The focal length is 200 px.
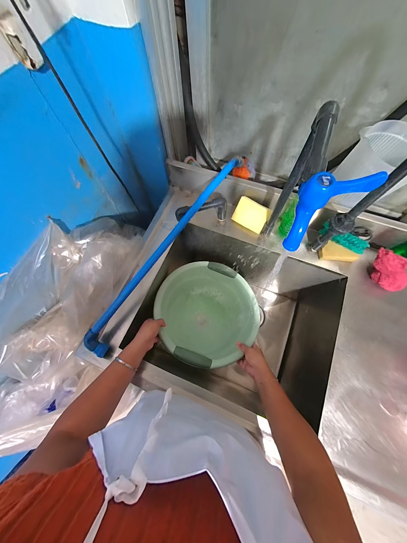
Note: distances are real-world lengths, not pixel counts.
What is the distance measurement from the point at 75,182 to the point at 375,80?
2.373ft

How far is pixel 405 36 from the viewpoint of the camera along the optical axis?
1.117ft

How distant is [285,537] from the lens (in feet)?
0.623

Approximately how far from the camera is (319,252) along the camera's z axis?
58.7 centimetres

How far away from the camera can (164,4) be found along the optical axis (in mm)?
408

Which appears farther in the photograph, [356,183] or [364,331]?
[364,331]

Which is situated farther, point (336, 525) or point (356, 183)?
point (336, 525)

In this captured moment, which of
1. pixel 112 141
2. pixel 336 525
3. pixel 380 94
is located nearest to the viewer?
pixel 336 525

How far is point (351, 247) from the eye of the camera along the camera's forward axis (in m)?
0.537

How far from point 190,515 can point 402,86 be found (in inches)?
29.08

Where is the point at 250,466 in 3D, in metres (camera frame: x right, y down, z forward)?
(0.055, 0.232, 0.235)

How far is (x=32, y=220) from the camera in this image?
50.7 centimetres

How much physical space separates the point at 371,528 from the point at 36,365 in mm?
1787

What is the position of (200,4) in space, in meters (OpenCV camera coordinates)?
(-0.006, -0.534, 0.395)

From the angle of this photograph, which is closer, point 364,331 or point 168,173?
point 364,331

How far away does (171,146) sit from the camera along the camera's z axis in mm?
629

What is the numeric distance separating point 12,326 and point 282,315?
937 millimetres

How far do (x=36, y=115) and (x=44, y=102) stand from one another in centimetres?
3.2

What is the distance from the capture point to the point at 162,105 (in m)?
0.526

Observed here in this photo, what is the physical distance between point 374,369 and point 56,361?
80.9cm

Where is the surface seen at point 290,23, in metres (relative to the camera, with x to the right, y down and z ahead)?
(0.164, -0.468, 0.374)

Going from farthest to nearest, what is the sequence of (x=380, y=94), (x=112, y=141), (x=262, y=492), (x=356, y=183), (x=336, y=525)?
(x=112, y=141) > (x=380, y=94) > (x=336, y=525) > (x=262, y=492) > (x=356, y=183)

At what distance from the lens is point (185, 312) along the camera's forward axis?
0.776 meters
